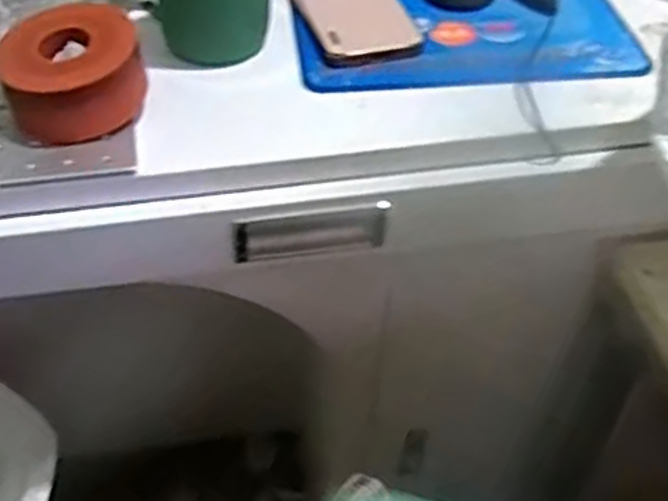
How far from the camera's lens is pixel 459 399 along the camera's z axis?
2.673 ft

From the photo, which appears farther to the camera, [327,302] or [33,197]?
[327,302]

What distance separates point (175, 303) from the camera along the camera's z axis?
1.015 meters

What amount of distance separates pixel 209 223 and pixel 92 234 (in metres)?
0.080

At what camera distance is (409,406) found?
0.812 metres

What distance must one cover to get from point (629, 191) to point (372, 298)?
0.695 feet

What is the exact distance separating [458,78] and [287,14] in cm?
15.3

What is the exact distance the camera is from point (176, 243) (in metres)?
0.568

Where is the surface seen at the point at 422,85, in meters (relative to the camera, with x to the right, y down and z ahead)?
(0.064, -0.123, 0.638)

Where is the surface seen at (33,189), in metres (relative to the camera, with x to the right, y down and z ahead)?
(-0.197, -0.040, 0.531)

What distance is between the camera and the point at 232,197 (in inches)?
22.47

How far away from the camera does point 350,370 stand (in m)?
0.769

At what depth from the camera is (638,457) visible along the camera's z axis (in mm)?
981

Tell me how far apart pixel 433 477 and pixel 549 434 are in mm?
119

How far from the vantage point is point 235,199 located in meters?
0.570

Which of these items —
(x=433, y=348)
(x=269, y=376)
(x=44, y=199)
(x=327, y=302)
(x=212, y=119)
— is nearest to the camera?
(x=44, y=199)

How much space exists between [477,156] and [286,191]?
0.134 m

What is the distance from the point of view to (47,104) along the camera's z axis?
1.785 feet

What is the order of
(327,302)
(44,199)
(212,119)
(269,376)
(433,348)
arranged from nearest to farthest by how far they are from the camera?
(44,199) < (212,119) < (327,302) < (433,348) < (269,376)

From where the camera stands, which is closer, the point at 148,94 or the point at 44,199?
the point at 44,199

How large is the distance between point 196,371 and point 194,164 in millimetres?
556

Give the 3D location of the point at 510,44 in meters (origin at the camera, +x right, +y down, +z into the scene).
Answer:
(0.132, -0.158, 0.664)
